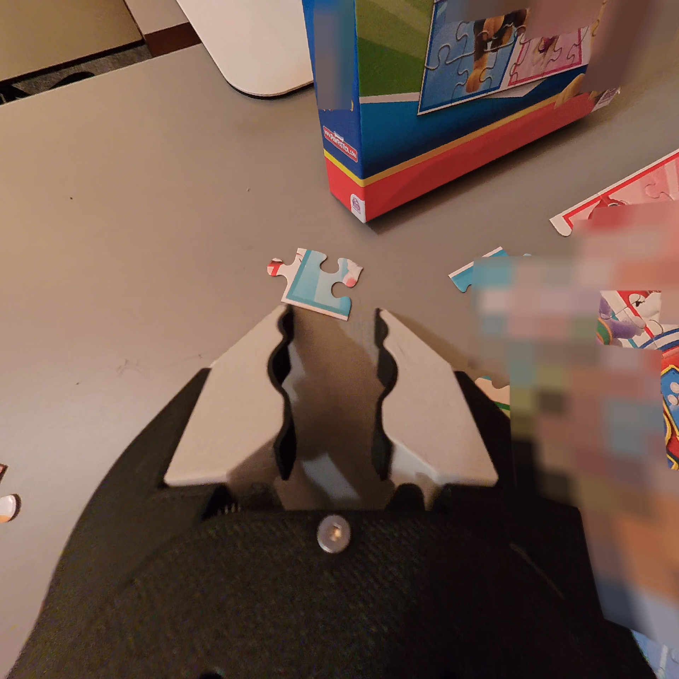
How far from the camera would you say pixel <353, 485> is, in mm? 136 mm.
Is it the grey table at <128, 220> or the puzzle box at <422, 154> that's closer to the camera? The puzzle box.
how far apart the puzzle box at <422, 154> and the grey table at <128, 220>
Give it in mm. 162 mm.
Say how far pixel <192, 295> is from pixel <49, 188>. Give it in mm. 106 mm.
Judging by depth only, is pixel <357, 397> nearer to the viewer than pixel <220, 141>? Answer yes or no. Yes.
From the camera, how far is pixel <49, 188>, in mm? 162 mm.
